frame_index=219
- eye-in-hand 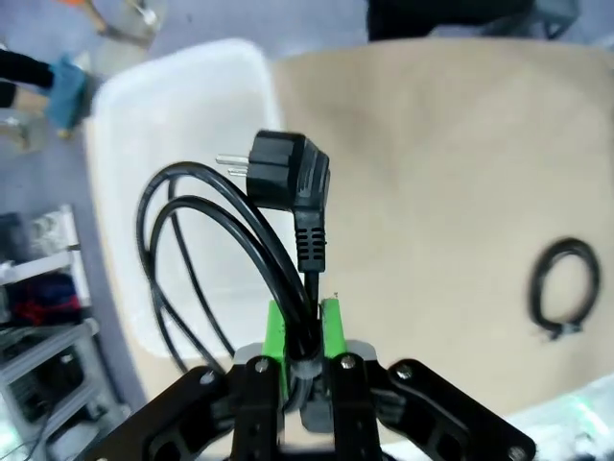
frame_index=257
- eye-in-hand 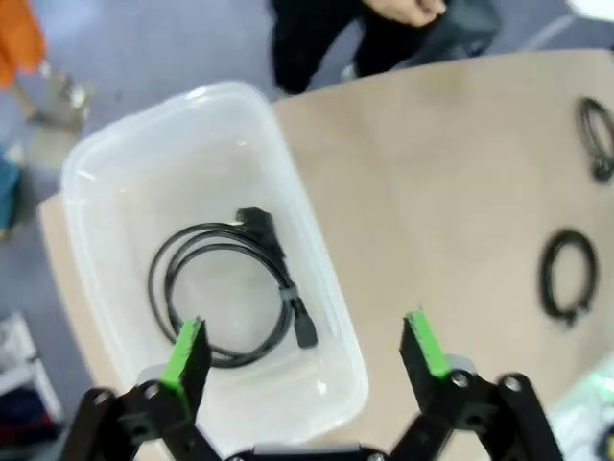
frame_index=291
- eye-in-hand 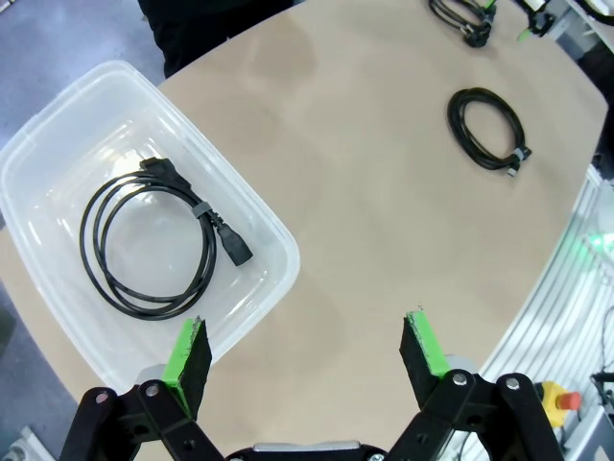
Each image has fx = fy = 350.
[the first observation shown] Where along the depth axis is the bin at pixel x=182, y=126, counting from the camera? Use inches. That's 17.2 in.
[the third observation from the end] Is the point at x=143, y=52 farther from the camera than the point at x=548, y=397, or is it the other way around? It would be the point at x=143, y=52.
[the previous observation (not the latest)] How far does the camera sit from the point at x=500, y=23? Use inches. Estimated at 40.1 in.
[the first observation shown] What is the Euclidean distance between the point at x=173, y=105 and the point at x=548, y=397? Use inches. roughly 29.9 in
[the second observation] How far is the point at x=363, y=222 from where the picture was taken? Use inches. 16.4 in or so.
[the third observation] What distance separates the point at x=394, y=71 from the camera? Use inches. About 19.8 in from the camera.
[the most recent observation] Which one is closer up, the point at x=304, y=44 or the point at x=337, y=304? The point at x=337, y=304 sits closer.
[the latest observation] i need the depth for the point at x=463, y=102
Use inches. The point at x=463, y=102 sits about 19.5 in away.
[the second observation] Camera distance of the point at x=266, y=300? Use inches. Looks like 15.5 in.
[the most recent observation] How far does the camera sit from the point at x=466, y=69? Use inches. Somewhere near 20.9 in.
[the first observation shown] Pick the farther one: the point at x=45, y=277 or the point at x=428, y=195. The more distant is the point at x=45, y=277.
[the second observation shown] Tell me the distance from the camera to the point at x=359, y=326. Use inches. Its depth is about 16.1 in.
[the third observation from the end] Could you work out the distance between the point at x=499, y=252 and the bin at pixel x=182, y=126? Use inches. It comes to 18.5 in.
